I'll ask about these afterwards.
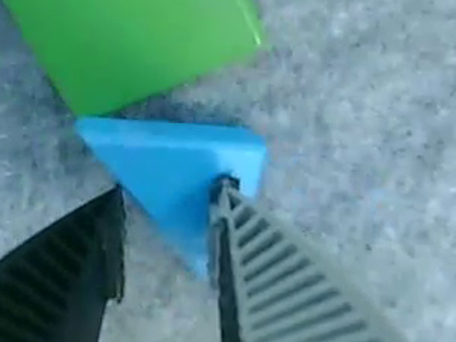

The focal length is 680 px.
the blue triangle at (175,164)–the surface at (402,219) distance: 47 millimeters.
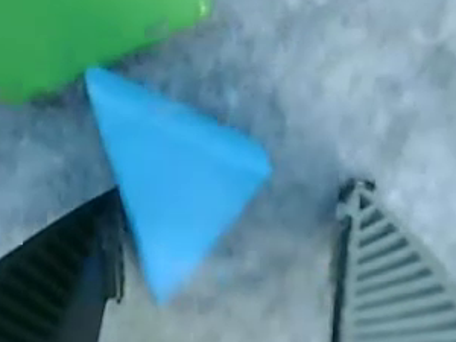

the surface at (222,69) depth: 112 millimeters.
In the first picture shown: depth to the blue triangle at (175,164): 120 millimeters.
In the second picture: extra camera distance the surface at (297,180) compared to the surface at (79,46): 24 millimeters.
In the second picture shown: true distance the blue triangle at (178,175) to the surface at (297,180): 24 millimeters.
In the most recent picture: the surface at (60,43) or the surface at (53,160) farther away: The surface at (53,160).
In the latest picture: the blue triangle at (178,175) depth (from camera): 109 millimeters.
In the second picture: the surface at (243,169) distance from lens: 110 millimeters.
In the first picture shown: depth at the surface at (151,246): 139 millimeters.
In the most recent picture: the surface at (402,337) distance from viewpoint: 93 millimeters.
